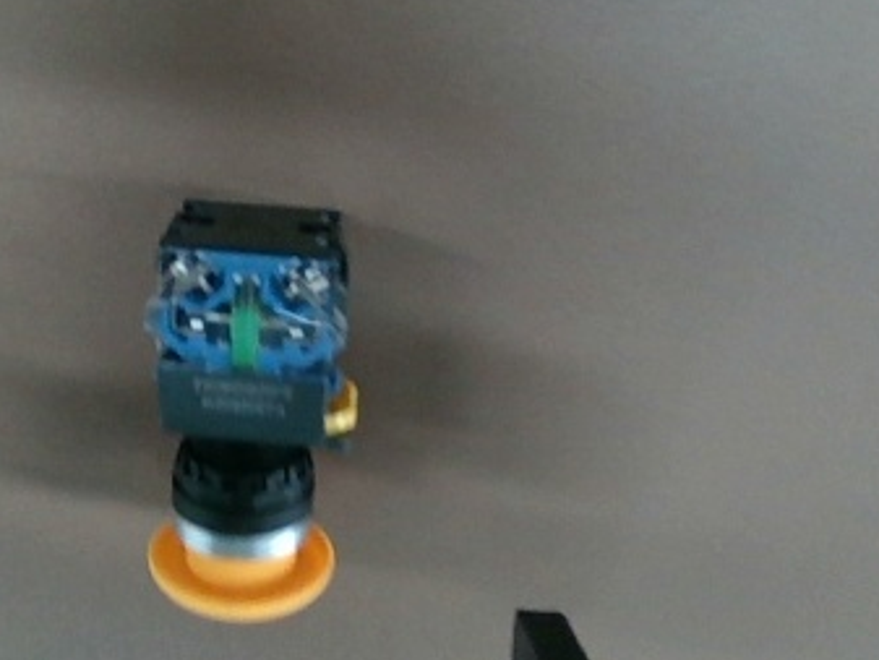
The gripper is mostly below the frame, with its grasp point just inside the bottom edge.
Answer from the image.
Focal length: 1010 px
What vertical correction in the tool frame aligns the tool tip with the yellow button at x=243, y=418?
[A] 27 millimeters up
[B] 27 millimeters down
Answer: [A] 27 millimeters up
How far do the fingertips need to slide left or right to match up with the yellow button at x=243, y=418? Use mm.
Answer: 2 millimeters right.
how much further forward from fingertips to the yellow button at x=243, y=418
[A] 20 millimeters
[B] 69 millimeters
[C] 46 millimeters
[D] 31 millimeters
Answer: [D] 31 millimeters
